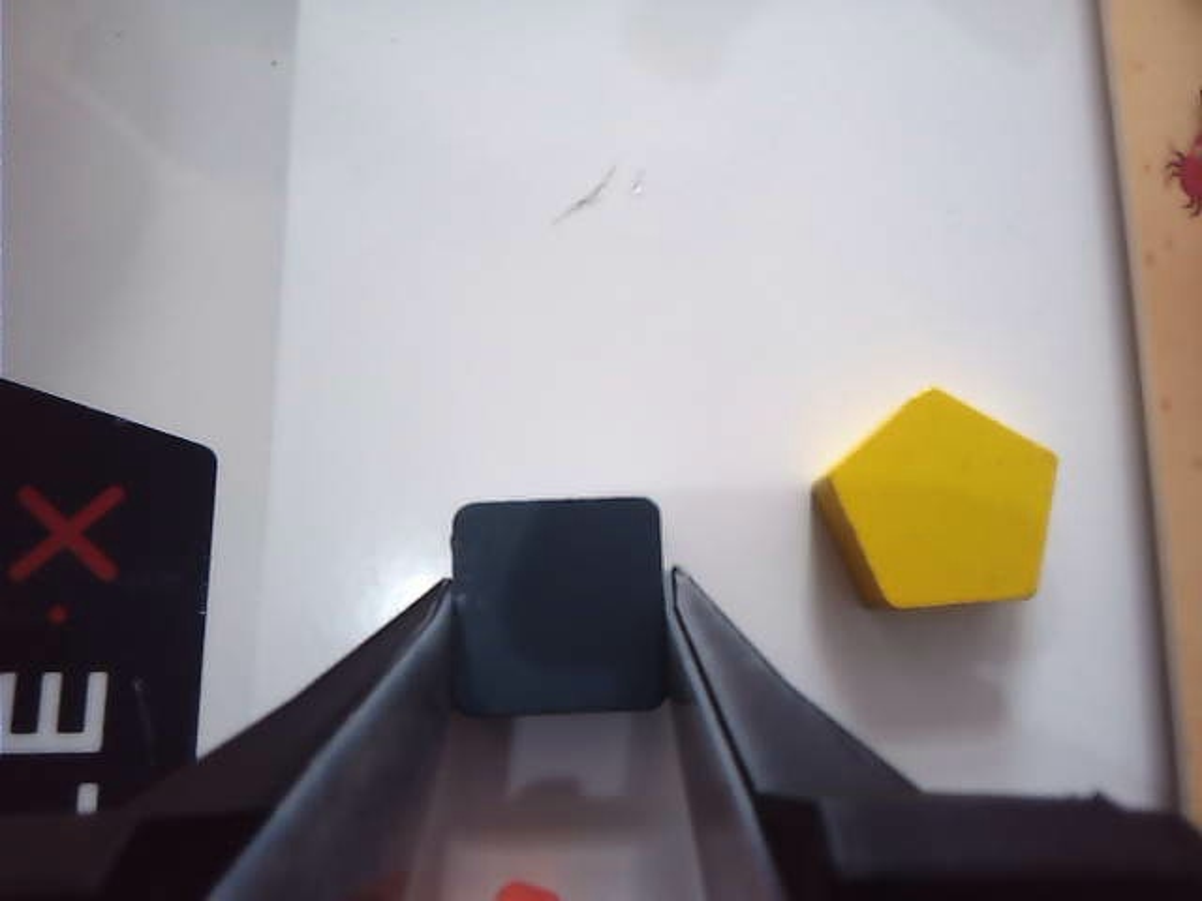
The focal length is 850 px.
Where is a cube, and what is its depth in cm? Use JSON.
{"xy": [556, 605], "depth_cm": 12.5}
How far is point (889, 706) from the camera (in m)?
0.14
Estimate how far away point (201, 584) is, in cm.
17.1
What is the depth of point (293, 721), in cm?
8.4
